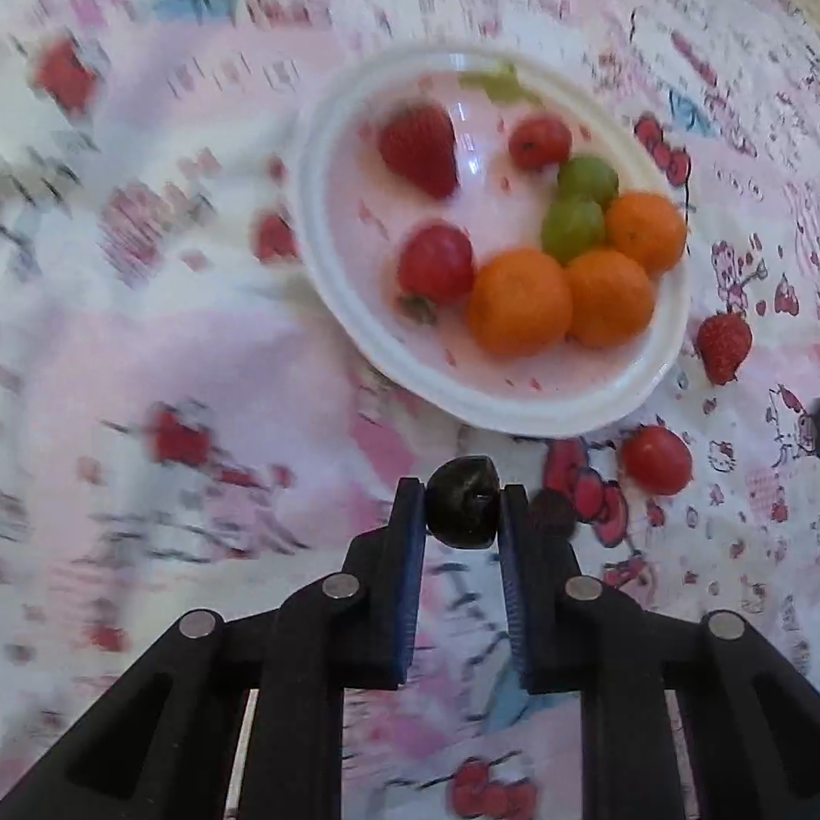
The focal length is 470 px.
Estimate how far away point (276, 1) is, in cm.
16.1
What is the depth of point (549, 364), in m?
0.201
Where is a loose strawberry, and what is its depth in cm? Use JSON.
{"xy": [723, 348], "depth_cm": 22.0}
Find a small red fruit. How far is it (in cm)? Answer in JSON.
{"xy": [539, 143], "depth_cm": 20.5}
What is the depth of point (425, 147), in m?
0.178
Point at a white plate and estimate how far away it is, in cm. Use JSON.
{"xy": [334, 269], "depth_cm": 15.7}
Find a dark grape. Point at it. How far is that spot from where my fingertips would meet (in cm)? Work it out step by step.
Where the fingertips would meet: at (458, 501), depth: about 13.1 cm
Dark grape: at (462, 515), depth: about 10.8 cm
Forward = object depth - fingertip depth = 10.8 - 13.1 = -2.3 cm
Right of the fingertips: about 0.1 cm
Down from the fingertips: about -0.2 cm
Distance = sqrt(forward^2 + right^2 + down^2) = sqrt((-2.3)^2 + 0.1^2 + (-0.2)^2) = 2.3 cm
